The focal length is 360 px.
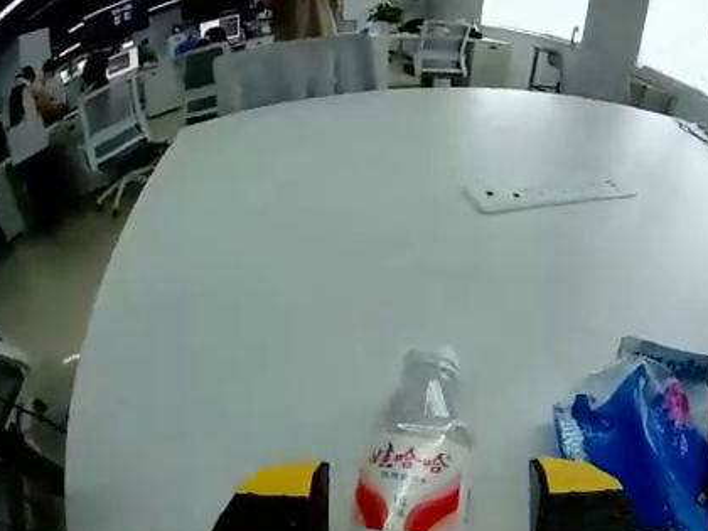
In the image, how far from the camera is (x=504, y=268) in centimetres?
29.9

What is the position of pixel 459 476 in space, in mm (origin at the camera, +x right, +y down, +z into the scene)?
(42, 90, 128)

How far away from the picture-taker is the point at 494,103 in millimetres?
736

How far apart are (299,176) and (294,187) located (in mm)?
33

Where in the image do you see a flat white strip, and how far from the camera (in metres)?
[550,194], 0.399 metres

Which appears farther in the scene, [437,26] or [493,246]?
[437,26]

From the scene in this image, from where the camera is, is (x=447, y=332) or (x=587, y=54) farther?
(x=587, y=54)

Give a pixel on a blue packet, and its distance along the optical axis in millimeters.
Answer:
[648, 437], 127 millimeters

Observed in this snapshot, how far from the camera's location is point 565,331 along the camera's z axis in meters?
0.240

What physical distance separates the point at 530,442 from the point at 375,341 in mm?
128

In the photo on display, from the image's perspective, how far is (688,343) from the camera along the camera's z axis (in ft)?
0.682

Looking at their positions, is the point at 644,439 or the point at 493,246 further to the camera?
the point at 493,246

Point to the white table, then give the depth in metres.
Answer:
(353, 243), 0.342 metres

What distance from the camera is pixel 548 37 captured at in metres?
2.592

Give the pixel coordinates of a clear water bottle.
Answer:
(407, 516)

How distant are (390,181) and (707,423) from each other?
0.421 meters

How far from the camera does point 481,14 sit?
345.3cm

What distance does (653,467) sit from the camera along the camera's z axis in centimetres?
11.5

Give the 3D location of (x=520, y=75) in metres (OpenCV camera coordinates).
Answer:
(1.602, -2.077, 3.080)

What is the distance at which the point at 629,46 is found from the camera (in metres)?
1.766

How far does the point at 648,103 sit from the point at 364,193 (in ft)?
7.867
